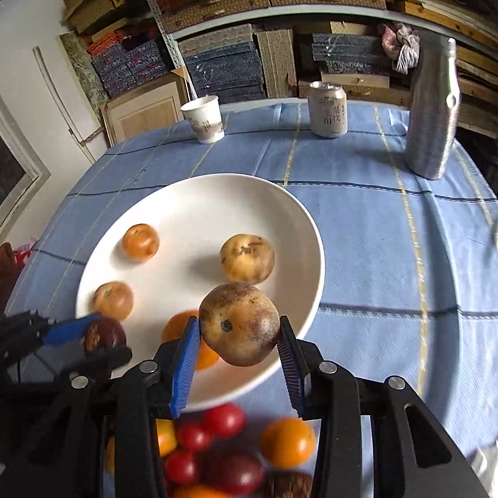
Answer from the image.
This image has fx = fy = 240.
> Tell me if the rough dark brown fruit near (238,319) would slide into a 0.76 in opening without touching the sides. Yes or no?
No.
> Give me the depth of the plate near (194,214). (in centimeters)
The plate near (194,214) sits about 28.1 cm away.
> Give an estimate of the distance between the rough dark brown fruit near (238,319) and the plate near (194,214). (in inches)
Looks like 7.9 in.
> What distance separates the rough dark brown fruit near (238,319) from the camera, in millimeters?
The depth is 107 mm.
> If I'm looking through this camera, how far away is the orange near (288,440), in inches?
It's 4.5 in away.
